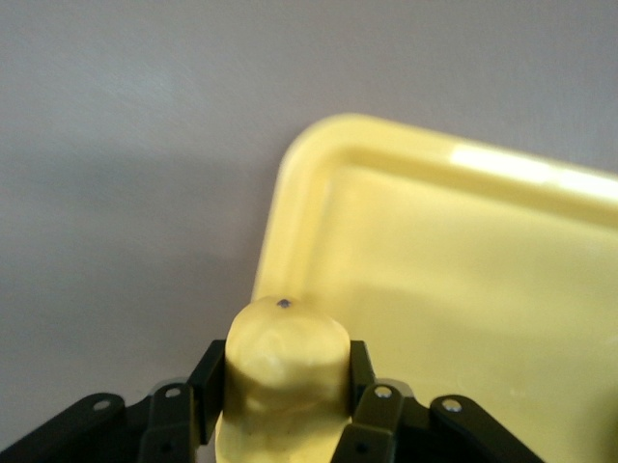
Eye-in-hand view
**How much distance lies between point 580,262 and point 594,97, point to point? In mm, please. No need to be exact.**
88 millimeters

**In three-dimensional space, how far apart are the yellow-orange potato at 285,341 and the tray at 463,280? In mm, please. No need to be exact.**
131 millimeters

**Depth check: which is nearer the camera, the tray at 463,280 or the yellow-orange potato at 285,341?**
the yellow-orange potato

